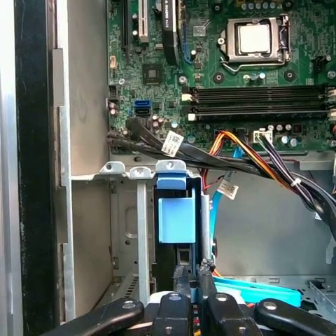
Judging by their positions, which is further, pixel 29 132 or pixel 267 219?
pixel 267 219

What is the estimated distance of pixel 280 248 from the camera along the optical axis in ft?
1.022

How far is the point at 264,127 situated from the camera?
0.286 m

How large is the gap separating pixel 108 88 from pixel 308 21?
0.737 ft

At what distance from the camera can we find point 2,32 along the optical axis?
33.3 cm

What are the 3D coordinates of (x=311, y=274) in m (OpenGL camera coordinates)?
(0.165, -0.123, -0.310)

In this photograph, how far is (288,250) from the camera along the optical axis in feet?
1.020

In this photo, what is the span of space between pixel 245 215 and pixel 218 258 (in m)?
0.059

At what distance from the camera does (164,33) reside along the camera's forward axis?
0.765 feet

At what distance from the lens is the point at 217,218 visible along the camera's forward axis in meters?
0.316

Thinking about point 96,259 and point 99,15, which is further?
point 99,15

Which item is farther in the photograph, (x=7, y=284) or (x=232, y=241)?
(x=7, y=284)

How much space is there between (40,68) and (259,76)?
0.724 feet

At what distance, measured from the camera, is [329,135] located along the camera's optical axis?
287 millimetres

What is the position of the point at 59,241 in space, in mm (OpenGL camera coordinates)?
(-59, -41, -152)

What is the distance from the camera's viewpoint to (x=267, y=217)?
31.2cm

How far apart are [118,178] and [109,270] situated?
0.159 m
